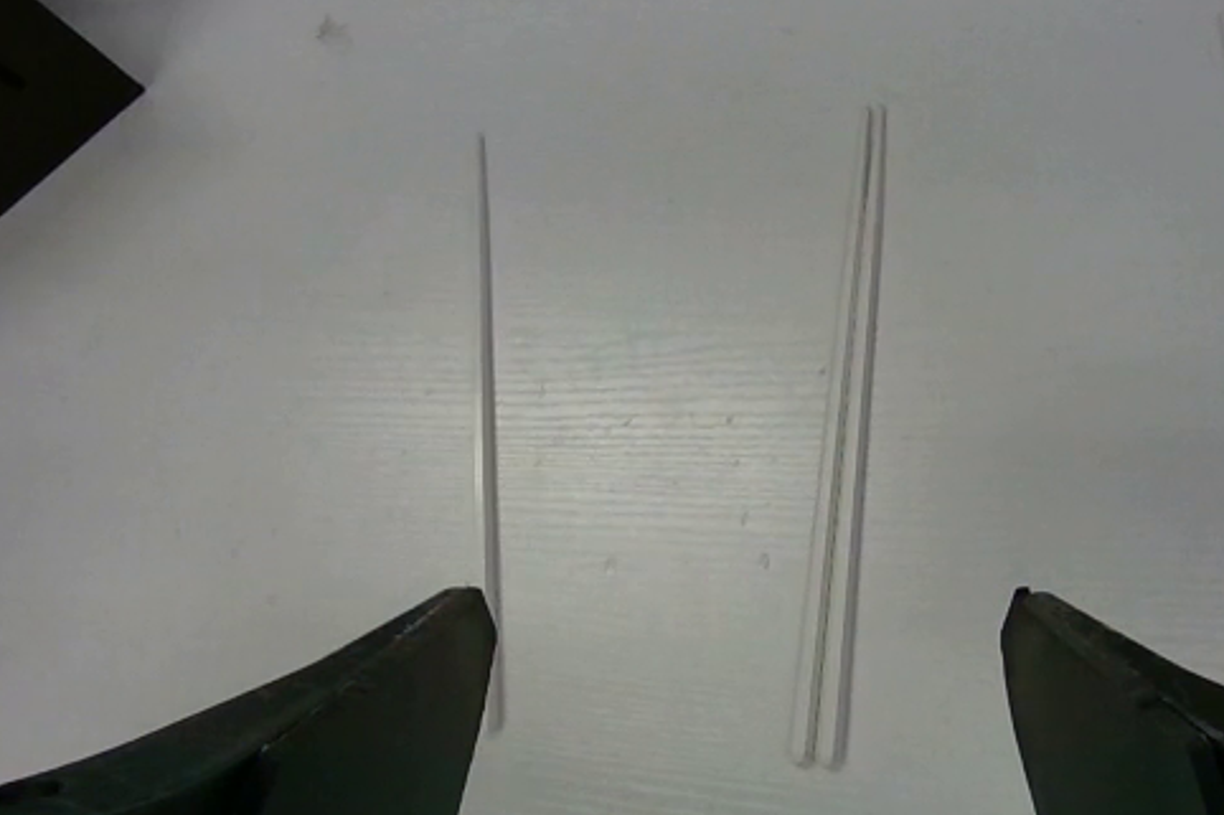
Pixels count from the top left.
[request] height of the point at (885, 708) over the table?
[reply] about 0.0 centimeters
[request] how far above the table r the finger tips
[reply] about 17.1 centimeters
